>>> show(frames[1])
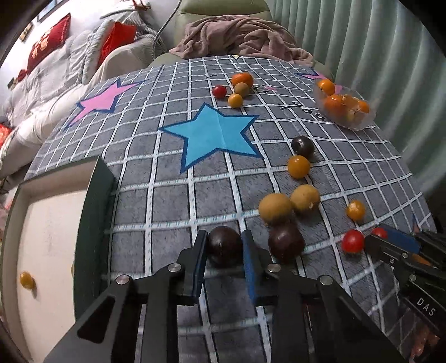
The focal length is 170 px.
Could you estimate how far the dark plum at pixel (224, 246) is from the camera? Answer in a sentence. The dark plum at pixel (224, 246) appears at a camera distance of 106 millimeters.
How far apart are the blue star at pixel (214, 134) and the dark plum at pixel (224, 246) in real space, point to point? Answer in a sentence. Taking depth into account, the blue star at pixel (214, 134) and the dark plum at pixel (224, 246) are 138 millimeters apart.
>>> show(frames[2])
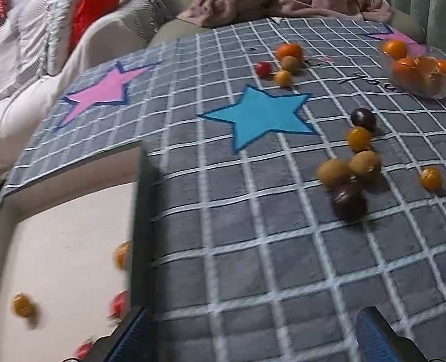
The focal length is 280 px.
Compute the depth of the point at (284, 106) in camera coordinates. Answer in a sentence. As far as I can tell, the point at (284, 106) is 301 millimeters from the camera.
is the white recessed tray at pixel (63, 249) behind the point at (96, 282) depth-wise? yes
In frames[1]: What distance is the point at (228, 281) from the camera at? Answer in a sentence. The z-distance from the camera to the point at (228, 281) is 112 millimeters.
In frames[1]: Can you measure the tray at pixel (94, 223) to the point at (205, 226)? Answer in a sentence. Measured in 3D, the distance from the tray at pixel (94, 223) to the point at (205, 226) is 96 millimeters.
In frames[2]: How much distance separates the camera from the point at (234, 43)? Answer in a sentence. The distance between the lens and the point at (234, 43) is 480 millimeters.
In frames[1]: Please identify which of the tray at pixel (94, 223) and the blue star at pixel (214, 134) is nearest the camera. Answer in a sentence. Between the tray at pixel (94, 223) and the blue star at pixel (214, 134), the one more in the foreground is the tray.
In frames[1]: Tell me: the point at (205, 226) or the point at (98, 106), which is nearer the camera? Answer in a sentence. Between the point at (98, 106) and the point at (205, 226), the nearer to the camera turns out to be the point at (205, 226).
